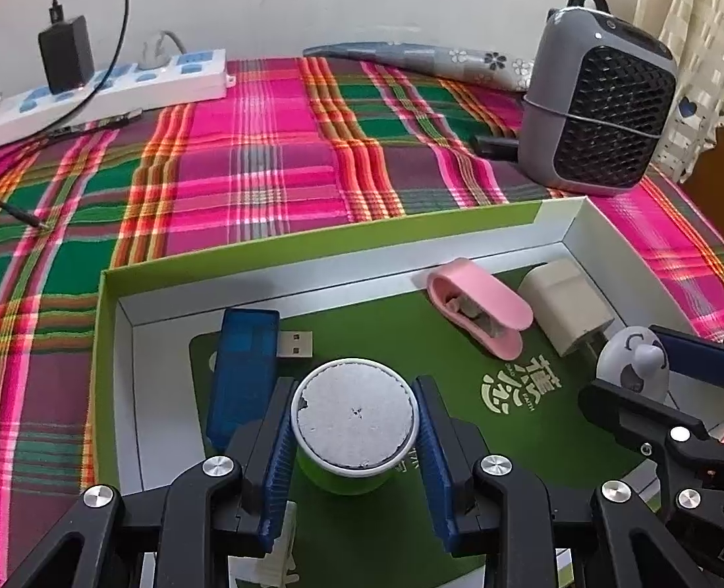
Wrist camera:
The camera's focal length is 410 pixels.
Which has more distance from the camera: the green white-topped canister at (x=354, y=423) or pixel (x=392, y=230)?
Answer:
pixel (x=392, y=230)
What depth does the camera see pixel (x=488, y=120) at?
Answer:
approx. 32.5 cm
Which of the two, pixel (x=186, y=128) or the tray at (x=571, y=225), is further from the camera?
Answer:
pixel (x=186, y=128)
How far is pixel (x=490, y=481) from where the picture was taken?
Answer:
approx. 7.3 cm
